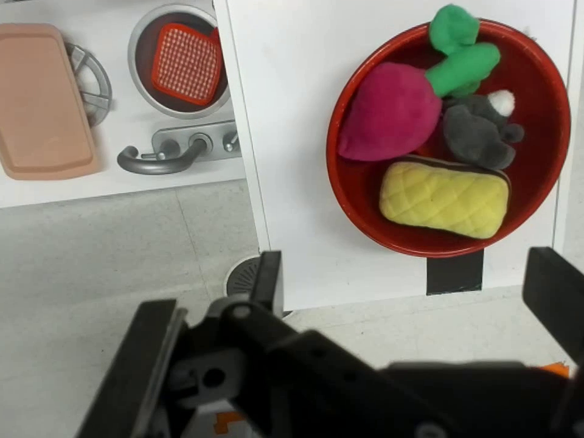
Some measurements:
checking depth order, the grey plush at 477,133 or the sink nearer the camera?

grey plush

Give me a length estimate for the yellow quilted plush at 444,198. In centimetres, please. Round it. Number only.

8

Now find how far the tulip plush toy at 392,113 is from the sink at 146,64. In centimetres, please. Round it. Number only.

52

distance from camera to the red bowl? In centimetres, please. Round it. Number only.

30

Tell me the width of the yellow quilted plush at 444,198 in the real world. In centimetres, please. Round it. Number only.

4

